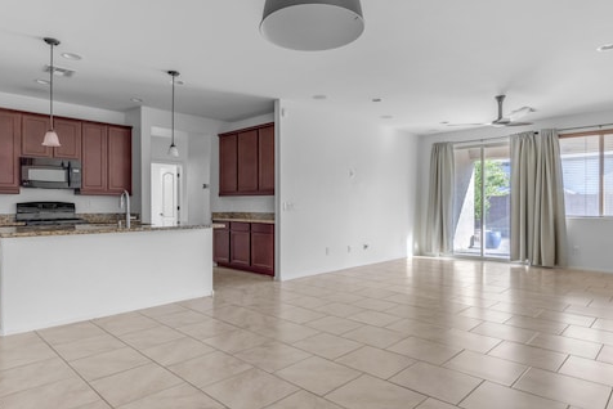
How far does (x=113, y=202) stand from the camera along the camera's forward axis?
21.6 feet

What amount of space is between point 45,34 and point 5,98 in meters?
2.67

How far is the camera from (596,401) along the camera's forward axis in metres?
2.32

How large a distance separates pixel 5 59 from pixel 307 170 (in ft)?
13.2

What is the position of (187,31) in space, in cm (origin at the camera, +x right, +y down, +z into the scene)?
(-108, -156, 373)

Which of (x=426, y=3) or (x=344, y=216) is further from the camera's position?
(x=344, y=216)

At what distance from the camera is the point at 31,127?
5576 mm

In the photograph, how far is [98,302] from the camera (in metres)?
4.01

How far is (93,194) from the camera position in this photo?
6297 mm

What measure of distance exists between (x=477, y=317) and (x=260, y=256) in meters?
3.46

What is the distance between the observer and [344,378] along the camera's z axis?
260cm

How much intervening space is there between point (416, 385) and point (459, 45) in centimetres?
322

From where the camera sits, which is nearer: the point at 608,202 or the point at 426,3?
the point at 426,3

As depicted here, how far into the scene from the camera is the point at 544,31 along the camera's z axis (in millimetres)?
3805

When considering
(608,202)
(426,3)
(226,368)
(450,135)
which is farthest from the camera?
(450,135)

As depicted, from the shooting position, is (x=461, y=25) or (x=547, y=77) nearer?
(x=461, y=25)

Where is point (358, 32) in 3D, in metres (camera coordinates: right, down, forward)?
(0.26, -0.87, 2.13)

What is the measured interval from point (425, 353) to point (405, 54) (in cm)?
298

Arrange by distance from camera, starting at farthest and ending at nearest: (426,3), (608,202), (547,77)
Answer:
1. (608,202)
2. (547,77)
3. (426,3)

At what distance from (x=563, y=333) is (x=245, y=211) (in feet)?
16.7

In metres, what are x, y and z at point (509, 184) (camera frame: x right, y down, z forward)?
(3.97, -0.37, 8.09)

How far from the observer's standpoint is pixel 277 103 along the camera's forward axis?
6.19 m

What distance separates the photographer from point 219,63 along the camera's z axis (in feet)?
15.0
